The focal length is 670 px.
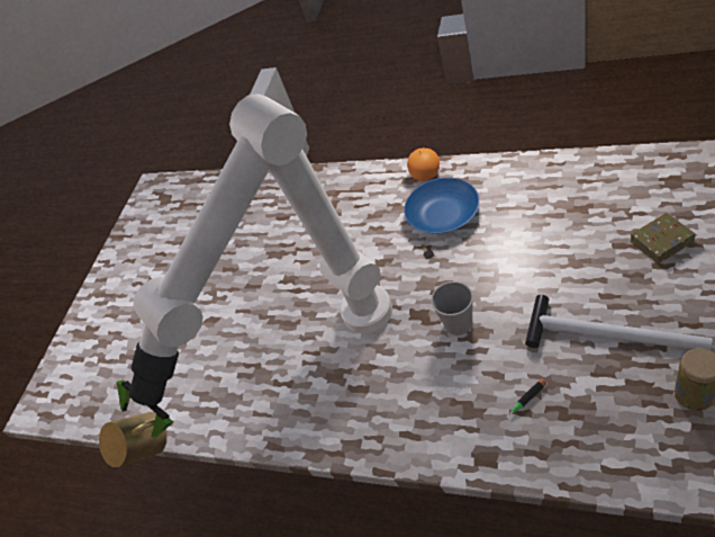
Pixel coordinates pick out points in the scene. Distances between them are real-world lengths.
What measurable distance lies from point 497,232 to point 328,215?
489 mm

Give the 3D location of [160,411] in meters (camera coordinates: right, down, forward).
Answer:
(-0.341, 0.247, 1.139)

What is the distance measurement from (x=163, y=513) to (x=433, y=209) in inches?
49.43

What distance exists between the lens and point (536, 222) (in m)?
1.501

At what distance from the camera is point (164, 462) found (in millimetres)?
2136

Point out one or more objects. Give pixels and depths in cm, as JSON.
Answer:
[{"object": "jar", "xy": [698, 379], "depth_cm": 108.3}, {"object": "hammer", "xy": [605, 330], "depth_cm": 126.9}, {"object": "mug", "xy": [130, 439], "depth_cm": 113.7}, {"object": "box", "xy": [662, 238], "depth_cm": 135.8}]

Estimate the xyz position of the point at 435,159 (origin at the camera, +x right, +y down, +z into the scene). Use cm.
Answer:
(18.9, -26.5, 163.0)

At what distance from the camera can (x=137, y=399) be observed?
1133 mm

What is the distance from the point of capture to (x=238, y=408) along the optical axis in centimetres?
139.8

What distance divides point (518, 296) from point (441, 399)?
10.89 inches

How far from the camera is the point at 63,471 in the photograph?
2.215 meters

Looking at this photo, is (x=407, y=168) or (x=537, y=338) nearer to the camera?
(x=537, y=338)

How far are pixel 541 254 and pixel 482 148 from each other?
1296mm

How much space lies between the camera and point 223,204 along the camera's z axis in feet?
3.425

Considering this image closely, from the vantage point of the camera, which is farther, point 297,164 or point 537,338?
point 537,338

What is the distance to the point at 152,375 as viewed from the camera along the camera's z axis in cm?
111.4

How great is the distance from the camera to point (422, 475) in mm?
1208

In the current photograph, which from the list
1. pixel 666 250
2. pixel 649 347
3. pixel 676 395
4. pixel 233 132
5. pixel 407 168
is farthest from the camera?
pixel 407 168
